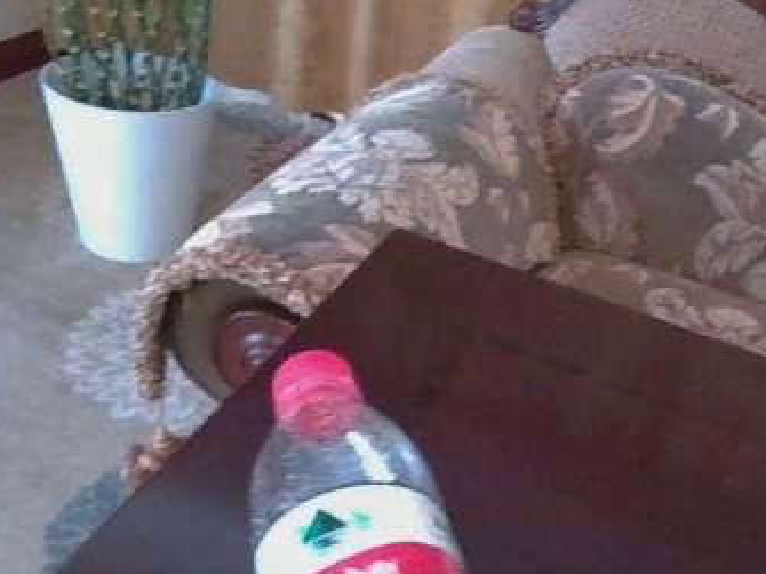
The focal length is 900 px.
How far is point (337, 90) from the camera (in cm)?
234.3
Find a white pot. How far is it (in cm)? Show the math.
Position in the image: (133, 168)
Edge pixels: (61, 159), (204, 173)
Apparent size = sqrt((204 - 61)^2 + (173 - 159)^2) = 144 px
Real size ≈ 27.5 cm
Distance from the camera = focal length * real size / apparent size = 900 * 27.5 / 144 = 171.9 cm
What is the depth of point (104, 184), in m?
1.769
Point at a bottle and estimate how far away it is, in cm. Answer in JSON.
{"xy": [357, 559], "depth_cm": 25.4}
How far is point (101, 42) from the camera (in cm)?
172.0
